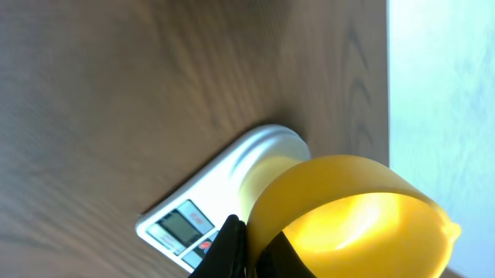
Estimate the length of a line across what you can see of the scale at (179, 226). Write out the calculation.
True size: about 20.9 cm
Edges: (159, 250), (291, 130)
Size in the image = sqrt((291 - 159)^2 + (250 - 130)^2) = 178 px
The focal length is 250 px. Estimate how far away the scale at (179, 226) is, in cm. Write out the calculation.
Depth = focal length * true size / size in the image = 250 * 20.9 / 178 = 29.4 cm
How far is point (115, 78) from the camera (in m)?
0.201
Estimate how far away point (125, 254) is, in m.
0.269
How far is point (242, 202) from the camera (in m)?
0.271
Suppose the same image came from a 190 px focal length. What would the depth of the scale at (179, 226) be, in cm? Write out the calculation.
Depth = focal length * true size / size in the image = 190 * 20.9 / 178 = 22.3 cm
